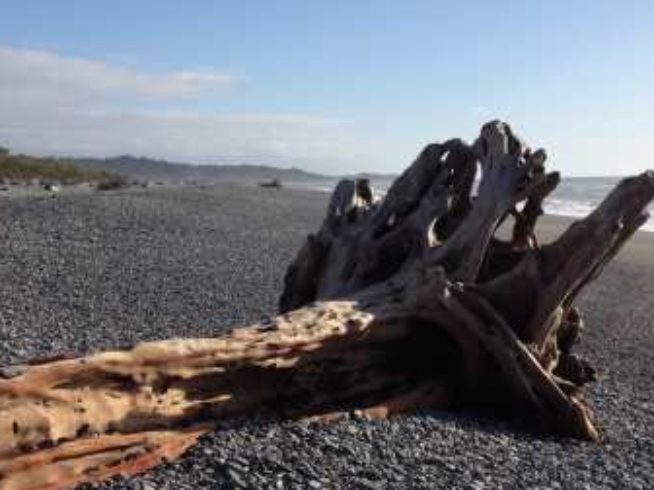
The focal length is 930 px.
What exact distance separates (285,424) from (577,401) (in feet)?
7.64

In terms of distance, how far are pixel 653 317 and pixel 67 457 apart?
9.75 m

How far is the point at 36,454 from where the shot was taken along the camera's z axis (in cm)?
412

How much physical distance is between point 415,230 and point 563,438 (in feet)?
6.49

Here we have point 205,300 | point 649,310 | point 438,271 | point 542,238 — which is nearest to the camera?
point 438,271

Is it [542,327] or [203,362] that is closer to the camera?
[203,362]

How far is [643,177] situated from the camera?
23.8 feet

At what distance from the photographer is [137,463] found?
448cm

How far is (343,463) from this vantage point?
195 inches

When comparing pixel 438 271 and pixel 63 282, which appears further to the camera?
pixel 63 282

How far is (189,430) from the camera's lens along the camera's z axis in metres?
4.92

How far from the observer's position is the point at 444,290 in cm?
639

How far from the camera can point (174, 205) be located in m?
19.2

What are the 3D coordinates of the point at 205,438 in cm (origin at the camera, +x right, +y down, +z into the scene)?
(-65, 104, 495)

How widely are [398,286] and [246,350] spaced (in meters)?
1.66

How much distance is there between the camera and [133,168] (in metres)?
73.6

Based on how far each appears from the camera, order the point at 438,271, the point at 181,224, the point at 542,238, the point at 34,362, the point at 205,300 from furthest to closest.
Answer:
the point at 542,238 > the point at 181,224 > the point at 205,300 > the point at 438,271 > the point at 34,362

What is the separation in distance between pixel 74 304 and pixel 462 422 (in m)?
4.99

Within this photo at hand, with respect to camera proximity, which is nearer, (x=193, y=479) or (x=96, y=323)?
(x=193, y=479)

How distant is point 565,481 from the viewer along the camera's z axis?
5.42 meters

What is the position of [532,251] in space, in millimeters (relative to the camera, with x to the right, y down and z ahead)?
(1509, 51, 6913)

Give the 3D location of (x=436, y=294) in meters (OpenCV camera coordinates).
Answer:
(0.75, 0.34, 6.39)

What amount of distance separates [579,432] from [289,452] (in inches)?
95.3
